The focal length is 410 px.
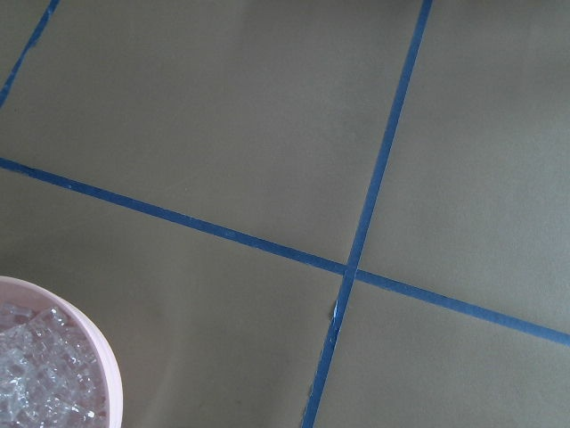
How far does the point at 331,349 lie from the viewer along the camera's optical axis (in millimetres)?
372

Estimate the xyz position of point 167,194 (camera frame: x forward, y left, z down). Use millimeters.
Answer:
(409, 117, -18)

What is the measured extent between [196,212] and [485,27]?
1.222 ft

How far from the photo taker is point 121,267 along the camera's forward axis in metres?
0.39

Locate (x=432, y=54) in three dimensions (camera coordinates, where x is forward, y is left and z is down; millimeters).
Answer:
(444, -158, -170)

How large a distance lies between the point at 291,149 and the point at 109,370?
254mm

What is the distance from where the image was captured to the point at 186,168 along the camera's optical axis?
1.363 ft

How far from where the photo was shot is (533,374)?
36.5 centimetres

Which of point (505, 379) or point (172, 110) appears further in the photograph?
point (172, 110)

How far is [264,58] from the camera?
445 mm

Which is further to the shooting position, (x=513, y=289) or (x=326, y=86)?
(x=326, y=86)

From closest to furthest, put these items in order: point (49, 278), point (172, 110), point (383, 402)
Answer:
point (383, 402)
point (49, 278)
point (172, 110)

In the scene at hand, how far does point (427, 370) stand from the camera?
36.7 centimetres

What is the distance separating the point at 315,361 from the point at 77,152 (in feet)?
1.03

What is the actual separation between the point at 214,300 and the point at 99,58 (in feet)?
0.95

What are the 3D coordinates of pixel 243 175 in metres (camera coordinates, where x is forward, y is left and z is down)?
(0.413, 0.043, -0.038)

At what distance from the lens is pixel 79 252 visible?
39.5cm

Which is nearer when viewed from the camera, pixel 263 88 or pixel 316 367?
pixel 316 367

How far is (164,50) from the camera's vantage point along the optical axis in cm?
44.9

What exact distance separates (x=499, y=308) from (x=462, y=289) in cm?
3.7

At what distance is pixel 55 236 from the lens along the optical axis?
39.9cm

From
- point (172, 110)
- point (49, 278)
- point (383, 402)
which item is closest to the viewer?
point (383, 402)

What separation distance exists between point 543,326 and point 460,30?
1.038 ft
